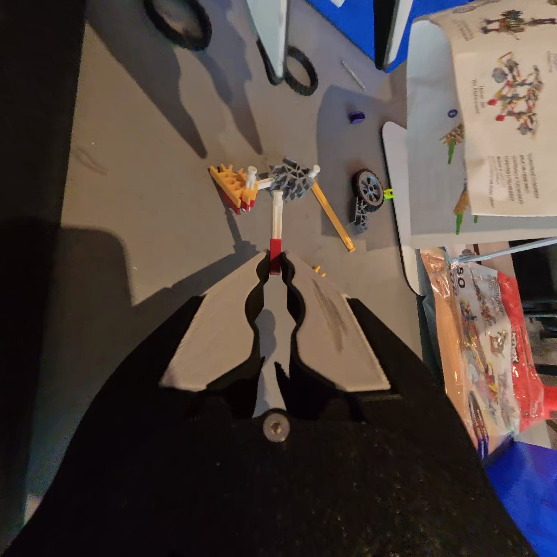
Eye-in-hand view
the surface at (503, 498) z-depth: 24.0 centimetres.
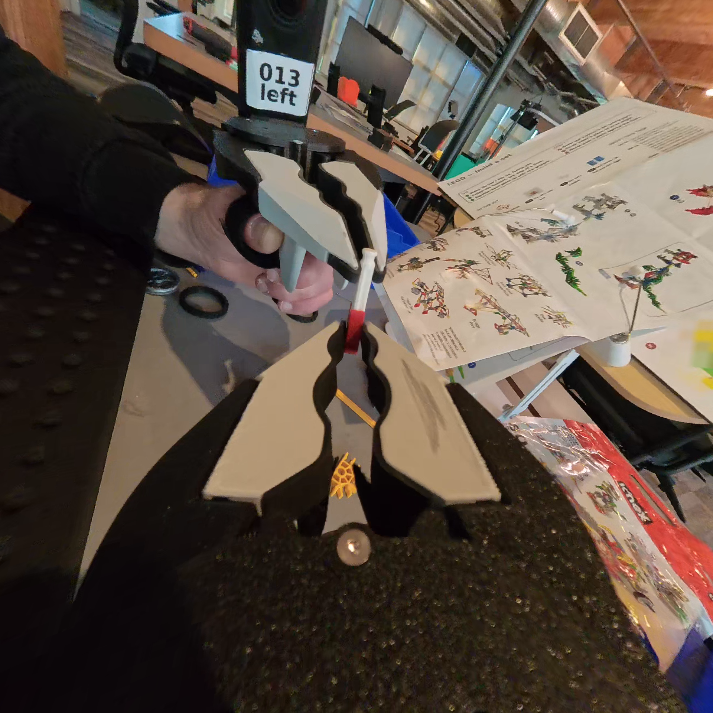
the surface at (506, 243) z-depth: 30.4 centimetres.
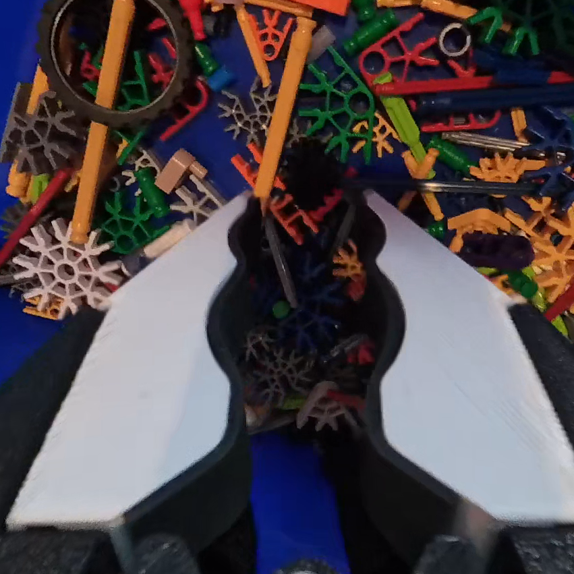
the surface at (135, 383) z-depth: 8.2 centimetres.
